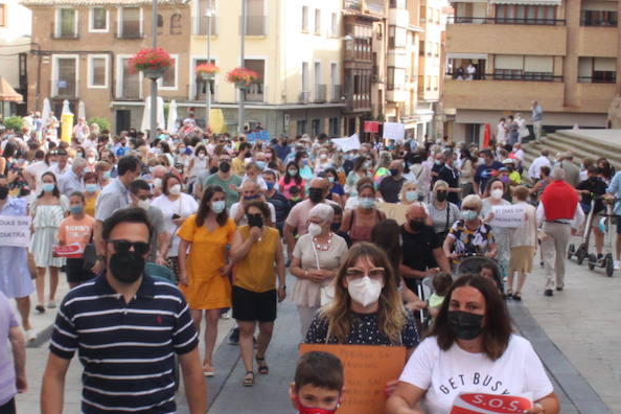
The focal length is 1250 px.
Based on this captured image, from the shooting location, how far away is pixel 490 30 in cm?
5367

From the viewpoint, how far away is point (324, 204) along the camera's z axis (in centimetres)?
1075

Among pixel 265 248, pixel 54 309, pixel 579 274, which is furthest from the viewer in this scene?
pixel 579 274

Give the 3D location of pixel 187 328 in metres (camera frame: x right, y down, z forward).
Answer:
(-0.54, 0.54, 5.48)

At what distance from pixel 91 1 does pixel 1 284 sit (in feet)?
175

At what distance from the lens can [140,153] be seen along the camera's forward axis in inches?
959

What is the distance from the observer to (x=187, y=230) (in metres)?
11.2

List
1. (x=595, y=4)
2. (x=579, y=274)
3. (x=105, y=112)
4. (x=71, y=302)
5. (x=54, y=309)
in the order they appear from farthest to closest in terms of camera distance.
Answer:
(x=105, y=112) > (x=595, y=4) > (x=579, y=274) > (x=54, y=309) > (x=71, y=302)

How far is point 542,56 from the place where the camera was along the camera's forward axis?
53448 millimetres

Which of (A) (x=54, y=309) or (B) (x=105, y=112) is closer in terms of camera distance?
(A) (x=54, y=309)

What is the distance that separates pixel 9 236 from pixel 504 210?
652cm

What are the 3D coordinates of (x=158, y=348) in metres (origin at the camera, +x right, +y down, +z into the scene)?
(-0.65, 0.61, 5.35)

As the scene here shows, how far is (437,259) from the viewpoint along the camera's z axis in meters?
11.6

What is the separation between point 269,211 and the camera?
37.3ft

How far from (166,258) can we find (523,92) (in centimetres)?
4295

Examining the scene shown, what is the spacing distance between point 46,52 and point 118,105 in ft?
17.5

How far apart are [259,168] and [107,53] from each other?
4697cm

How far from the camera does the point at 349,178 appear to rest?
758 inches

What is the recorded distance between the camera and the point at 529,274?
63.5ft

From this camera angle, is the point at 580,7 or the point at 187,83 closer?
the point at 580,7

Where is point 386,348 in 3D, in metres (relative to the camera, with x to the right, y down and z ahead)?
(0.35, 0.66, 5.79)

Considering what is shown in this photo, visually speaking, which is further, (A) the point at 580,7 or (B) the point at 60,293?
(A) the point at 580,7

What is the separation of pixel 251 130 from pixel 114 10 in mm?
22903
